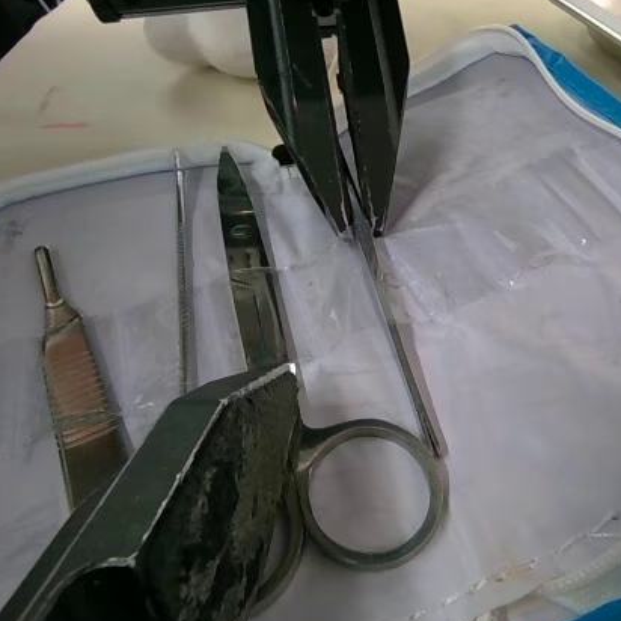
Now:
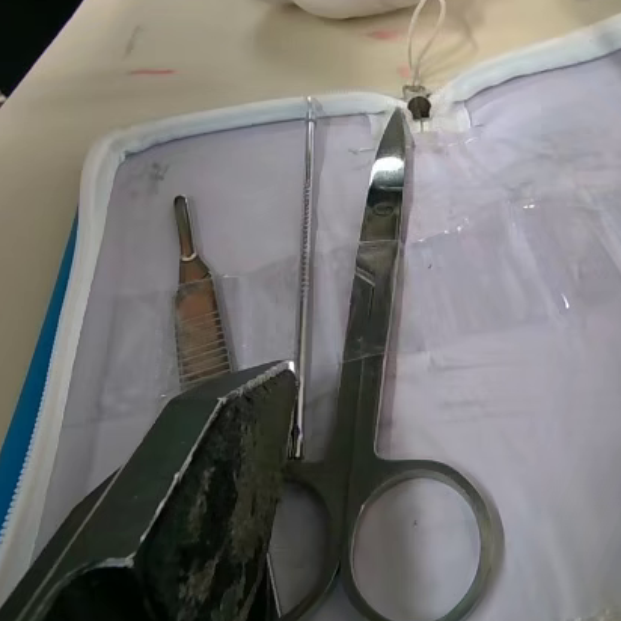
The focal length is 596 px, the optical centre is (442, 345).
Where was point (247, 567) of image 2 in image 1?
on the gripper
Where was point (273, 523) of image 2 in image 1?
on the gripper
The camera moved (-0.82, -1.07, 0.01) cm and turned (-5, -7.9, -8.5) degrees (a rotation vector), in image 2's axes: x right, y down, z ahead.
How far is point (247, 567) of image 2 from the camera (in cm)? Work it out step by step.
Match in image 1: it moves with the camera, so can't triangulate
Depth by eye ≈ 7.5 cm
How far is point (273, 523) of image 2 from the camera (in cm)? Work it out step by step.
Match in image 1: it moves with the camera, so can't triangulate
Depth by eye ≈ 8.8 cm
